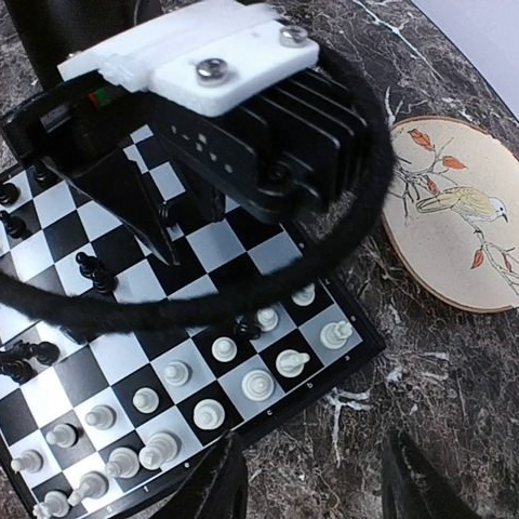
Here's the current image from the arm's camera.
Alignment to the black pawn near (x=14, y=226), two components please: lateral and vertical.
1: left by 0.222m, up by 0.018m
2: right by 0.222m, up by 0.018m
Answer:
1
Estimate the left/right move needed to align the gripper with the board near (x=103, y=370).
1: right by 0.135m
2: left by 0.135m
Answer:
2
Measure the gap from the fingertips to the round beige plate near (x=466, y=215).
1: 0.133m
2: 0.278m
3: 0.031m
4: 0.064m
Answer:
2
Tell me whether the jaws would still fall short of the black pawn near (x=14, y=226) once pushed 0.3m along their axis.
1: No
2: Yes
Answer:
1
